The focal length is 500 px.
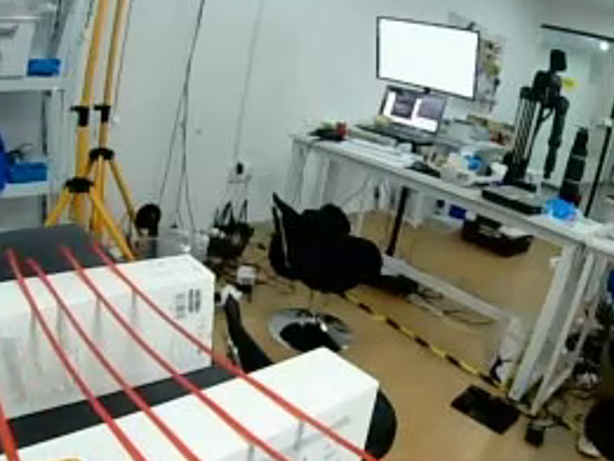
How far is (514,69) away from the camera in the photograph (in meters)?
5.249

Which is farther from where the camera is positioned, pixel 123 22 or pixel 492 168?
pixel 123 22

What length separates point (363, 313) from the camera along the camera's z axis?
2.394 metres

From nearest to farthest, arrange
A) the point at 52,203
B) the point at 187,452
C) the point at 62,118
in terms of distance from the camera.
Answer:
the point at 187,452, the point at 62,118, the point at 52,203

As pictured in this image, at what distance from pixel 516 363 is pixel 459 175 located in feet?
2.682

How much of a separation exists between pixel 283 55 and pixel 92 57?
5.181 ft

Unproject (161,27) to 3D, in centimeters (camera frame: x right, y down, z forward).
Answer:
(-80.5, -109.0, 243.8)

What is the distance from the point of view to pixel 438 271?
3195mm

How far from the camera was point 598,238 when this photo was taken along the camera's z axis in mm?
1540

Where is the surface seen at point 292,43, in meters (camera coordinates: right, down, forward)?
(-0.115, -1.223, 3.094)

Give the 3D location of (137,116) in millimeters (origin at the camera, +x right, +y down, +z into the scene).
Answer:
(-923, -616, 2529)

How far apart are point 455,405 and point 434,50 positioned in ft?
5.526

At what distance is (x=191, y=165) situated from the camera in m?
2.885

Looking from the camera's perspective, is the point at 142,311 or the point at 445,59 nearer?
the point at 142,311

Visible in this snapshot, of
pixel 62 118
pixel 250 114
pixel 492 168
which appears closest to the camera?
pixel 62 118

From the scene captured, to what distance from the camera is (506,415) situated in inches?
66.60

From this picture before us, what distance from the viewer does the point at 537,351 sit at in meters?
1.717

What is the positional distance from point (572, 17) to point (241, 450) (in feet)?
20.484

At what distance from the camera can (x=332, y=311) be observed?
7.808ft

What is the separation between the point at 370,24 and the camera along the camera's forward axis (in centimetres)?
350.3

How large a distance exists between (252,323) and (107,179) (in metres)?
1.134

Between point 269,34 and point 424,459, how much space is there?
2550 mm

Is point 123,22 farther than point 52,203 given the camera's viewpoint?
Yes
